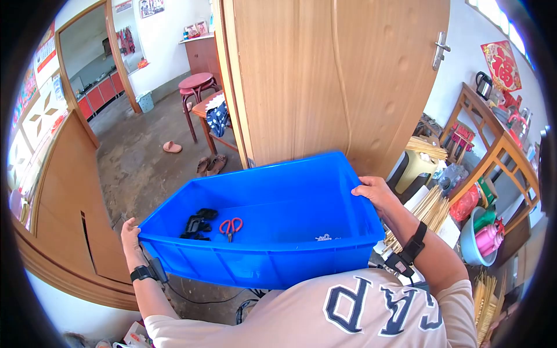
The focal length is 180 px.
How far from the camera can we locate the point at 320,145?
0.65 metres

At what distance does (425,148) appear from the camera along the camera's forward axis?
82.3 cm

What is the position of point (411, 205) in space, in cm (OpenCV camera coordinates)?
(67.0, 17.0, 71.3)

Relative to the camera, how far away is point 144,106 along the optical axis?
1709 mm

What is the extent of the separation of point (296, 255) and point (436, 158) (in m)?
1.15

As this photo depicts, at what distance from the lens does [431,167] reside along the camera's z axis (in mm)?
821

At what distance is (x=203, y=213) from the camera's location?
70.0cm

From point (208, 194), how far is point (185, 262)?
14.26 inches

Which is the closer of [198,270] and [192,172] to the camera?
[198,270]

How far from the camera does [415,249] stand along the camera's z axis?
238mm

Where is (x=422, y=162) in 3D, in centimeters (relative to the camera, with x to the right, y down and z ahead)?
(88.3, -5.8, 84.0)

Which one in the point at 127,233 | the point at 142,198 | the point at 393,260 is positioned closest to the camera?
the point at 393,260

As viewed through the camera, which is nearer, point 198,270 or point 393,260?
point 393,260

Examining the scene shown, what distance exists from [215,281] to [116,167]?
1.60 m

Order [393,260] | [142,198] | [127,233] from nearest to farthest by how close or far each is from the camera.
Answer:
[393,260] < [127,233] < [142,198]

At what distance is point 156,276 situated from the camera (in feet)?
1.01

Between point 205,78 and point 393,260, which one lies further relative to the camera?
point 205,78

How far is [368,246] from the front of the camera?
258 millimetres

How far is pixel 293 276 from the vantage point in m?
0.32

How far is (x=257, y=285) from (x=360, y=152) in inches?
25.48

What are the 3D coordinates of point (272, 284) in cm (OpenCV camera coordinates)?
(-1.6, 25.3, 34.5)

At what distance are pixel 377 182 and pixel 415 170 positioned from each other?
0.84 metres

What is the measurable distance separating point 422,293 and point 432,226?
2.144 feet
